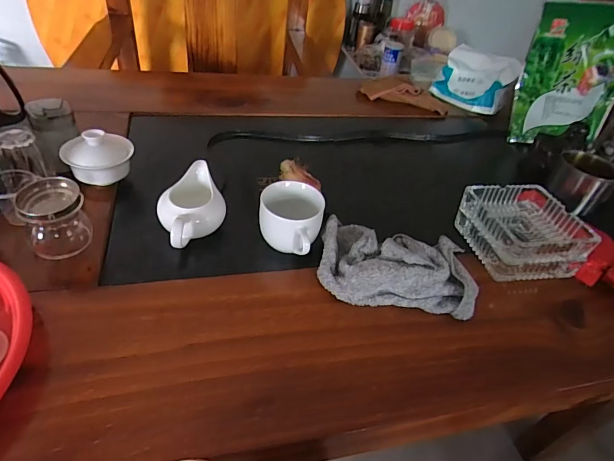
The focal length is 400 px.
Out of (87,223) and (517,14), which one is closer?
(87,223)

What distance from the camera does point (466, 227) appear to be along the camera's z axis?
535mm

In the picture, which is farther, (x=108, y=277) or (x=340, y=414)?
(x=108, y=277)

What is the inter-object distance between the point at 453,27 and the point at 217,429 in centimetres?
177.9

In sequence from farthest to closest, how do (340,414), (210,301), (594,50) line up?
1. (594,50)
2. (210,301)
3. (340,414)

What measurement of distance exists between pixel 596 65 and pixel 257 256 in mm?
724

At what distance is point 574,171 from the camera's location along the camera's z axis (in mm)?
612

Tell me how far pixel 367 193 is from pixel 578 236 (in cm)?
27.8

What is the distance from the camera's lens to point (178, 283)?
435 mm

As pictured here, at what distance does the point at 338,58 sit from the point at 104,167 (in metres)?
1.43

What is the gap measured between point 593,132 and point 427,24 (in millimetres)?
1076

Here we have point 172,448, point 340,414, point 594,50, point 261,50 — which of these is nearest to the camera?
point 172,448

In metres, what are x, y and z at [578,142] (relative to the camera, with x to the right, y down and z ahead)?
(0.457, -0.148, 0.664)

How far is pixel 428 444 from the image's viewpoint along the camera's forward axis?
3.060ft

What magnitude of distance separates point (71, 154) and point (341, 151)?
0.41 metres

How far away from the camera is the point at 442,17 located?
1647 millimetres

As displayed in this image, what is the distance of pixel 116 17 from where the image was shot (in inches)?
51.47

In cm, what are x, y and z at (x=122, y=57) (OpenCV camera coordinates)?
(-65.4, -61.4, 140.3)

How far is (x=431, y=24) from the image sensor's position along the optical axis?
1.64 metres

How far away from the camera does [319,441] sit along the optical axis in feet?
1.10

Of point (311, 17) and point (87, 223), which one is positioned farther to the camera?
point (311, 17)

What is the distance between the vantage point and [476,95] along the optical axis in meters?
0.86

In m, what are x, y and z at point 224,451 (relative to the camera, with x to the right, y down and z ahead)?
(-0.067, 0.179, 0.320)
